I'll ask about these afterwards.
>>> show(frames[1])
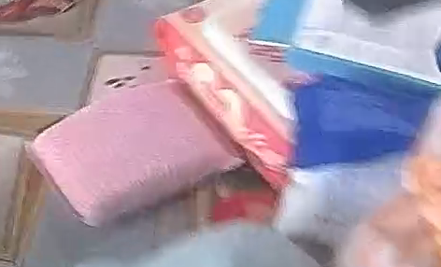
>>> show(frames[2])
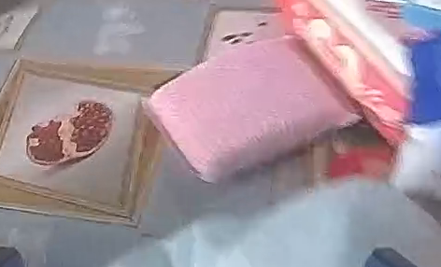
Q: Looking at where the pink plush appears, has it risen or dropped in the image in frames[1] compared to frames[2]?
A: dropped
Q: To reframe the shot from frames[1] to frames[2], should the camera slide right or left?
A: left
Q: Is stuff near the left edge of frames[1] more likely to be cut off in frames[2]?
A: no
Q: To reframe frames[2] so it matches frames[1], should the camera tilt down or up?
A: up
